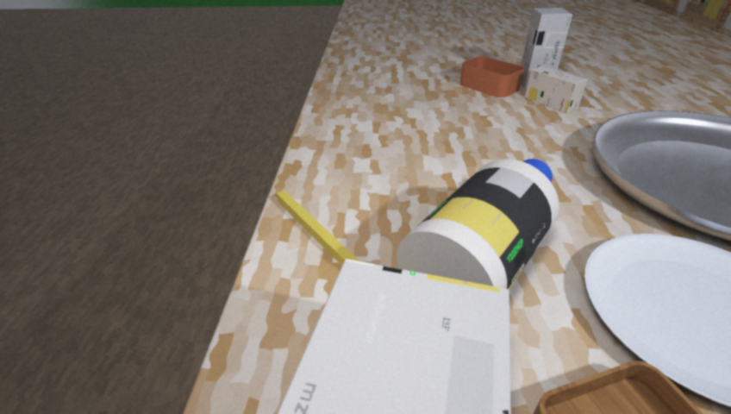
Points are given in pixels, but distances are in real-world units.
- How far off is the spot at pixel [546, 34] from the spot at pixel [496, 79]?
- approximately 8.6cm
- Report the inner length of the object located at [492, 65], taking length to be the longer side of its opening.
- approximately 7.6cm
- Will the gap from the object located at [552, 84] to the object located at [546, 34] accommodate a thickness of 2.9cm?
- no
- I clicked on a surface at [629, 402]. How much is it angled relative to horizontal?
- approximately 0 degrees
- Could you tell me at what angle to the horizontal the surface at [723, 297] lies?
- approximately 0 degrees
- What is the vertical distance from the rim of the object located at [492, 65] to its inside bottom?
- approximately 3.0cm
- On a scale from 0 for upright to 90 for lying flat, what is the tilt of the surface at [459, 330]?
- approximately 90 degrees
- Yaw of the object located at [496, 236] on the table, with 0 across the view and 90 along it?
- approximately 51 degrees
